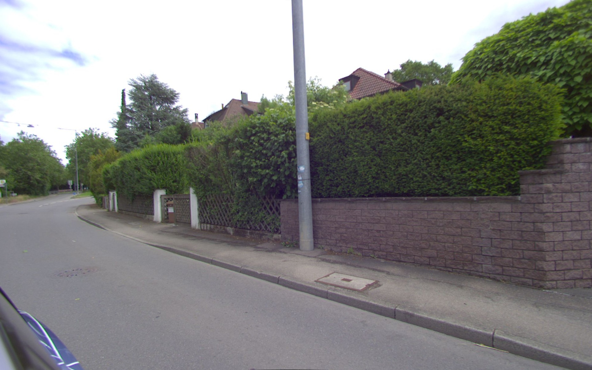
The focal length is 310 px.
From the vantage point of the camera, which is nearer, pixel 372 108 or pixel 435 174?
pixel 435 174

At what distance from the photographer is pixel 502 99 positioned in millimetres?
4655

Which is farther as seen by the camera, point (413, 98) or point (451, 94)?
point (413, 98)

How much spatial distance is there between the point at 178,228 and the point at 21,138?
72.3 metres

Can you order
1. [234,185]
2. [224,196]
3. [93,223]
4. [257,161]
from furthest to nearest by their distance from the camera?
[93,223] → [224,196] → [234,185] → [257,161]

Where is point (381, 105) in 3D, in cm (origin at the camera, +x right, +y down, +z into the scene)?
(170, -143, 579)

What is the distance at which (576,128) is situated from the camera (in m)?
4.05

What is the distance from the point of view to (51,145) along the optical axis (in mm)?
76319

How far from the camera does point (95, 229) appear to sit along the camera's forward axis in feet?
38.5

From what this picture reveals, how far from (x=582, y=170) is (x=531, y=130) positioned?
2.55ft

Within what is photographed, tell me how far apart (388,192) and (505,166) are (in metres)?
1.80

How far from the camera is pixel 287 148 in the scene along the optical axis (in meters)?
7.11

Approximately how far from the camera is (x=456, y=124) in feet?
16.2

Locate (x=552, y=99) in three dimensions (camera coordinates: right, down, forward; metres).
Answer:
(3.66, -1.15, 4.31)

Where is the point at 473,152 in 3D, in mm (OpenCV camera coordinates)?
(3023, -514, 5119)

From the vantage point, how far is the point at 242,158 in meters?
8.28

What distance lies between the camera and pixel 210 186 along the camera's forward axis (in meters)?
10.6

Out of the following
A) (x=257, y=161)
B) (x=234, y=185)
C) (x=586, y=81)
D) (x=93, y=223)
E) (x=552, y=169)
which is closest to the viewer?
(x=552, y=169)

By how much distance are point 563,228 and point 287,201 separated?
16.4 ft

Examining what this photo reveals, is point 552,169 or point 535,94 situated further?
point 535,94

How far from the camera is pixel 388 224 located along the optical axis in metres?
5.62

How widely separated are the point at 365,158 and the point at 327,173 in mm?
1039

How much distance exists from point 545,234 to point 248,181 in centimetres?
631
